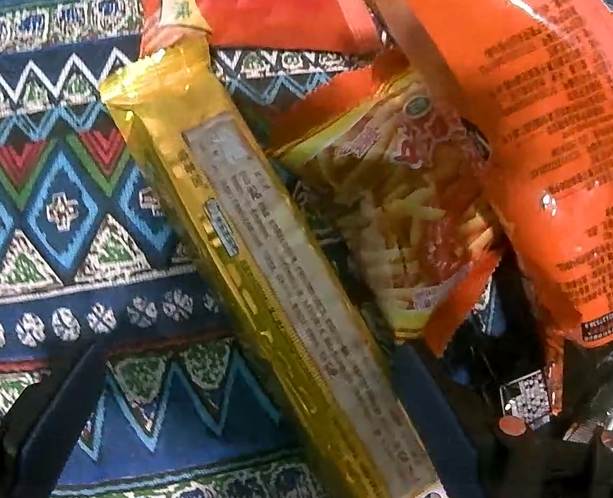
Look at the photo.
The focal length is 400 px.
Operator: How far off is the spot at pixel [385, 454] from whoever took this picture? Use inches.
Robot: 4.2 in.
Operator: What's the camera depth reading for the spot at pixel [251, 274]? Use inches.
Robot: 4.0 in.
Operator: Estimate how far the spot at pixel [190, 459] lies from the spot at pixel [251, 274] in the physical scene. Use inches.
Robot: 2.8 in.
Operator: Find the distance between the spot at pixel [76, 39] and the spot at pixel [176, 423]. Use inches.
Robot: 5.9 in.
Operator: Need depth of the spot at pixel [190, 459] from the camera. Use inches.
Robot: 4.7 in.
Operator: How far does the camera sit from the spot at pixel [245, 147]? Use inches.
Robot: 4.2 in.
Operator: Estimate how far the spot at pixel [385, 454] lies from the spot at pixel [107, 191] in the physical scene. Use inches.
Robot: 4.8 in.
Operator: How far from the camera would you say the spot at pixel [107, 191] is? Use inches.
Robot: 4.7 in.
